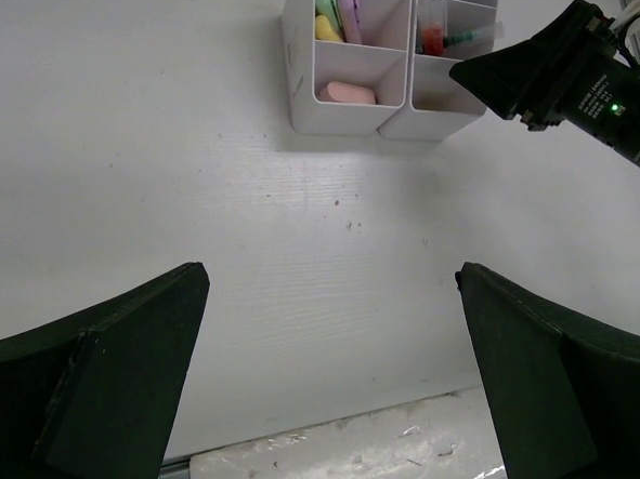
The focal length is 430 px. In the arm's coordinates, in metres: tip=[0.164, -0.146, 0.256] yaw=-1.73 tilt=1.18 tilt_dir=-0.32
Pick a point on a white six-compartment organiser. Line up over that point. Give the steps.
White six-compartment organiser: at (321, 62)
Spot straight below the gripper: (240, 312)
Error right in the image: about 0.050 m
Error up in the image: about 0.221 m
Image right, in the arm's axes = (cos(yaw), sin(yaw)) = (cos(-1.73), sin(-1.73)) = (-0.159, -0.987)
Image up, in the arm's axes = (-sin(yaw), cos(yaw)) = (0.987, -0.159)
Move = error right * image right + error up * image up = 0.050 * (-0.159, -0.987) + 0.221 * (0.987, -0.159) = (0.210, -0.084) m
Goal = tip + move = (0.164, -0.146) + (0.210, -0.084) = (0.374, -0.230) m
Length of the move = sqrt(0.210^2 + (-0.084)^2) = 0.226 m
Already lined up (within 0.02 m)? 0.226 >= 0.02, so no
